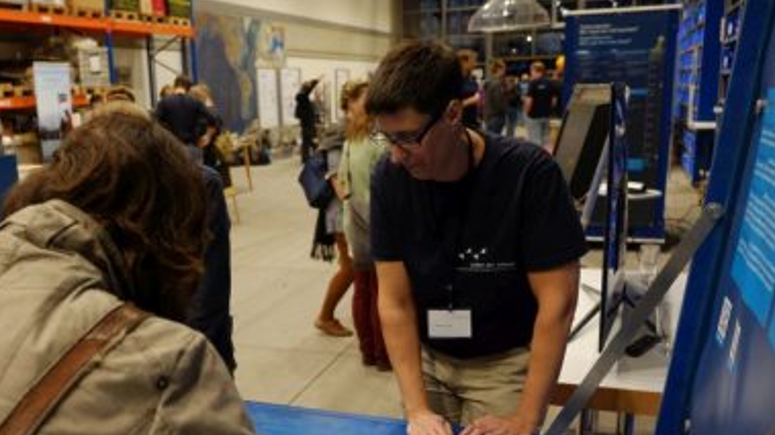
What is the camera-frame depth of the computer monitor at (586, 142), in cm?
259.6
